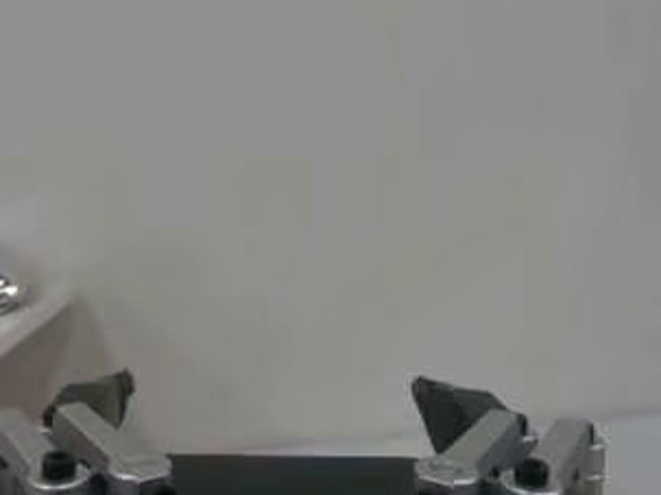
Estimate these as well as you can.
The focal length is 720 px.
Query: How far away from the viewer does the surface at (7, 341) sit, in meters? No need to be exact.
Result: 0.60m
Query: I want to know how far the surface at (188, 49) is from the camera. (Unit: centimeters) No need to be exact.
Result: 68cm
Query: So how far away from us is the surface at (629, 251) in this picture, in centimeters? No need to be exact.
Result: 69cm
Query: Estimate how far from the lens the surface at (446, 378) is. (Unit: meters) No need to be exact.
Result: 0.73m
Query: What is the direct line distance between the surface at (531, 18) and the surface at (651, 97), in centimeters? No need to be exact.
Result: 13cm
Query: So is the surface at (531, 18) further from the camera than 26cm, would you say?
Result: yes
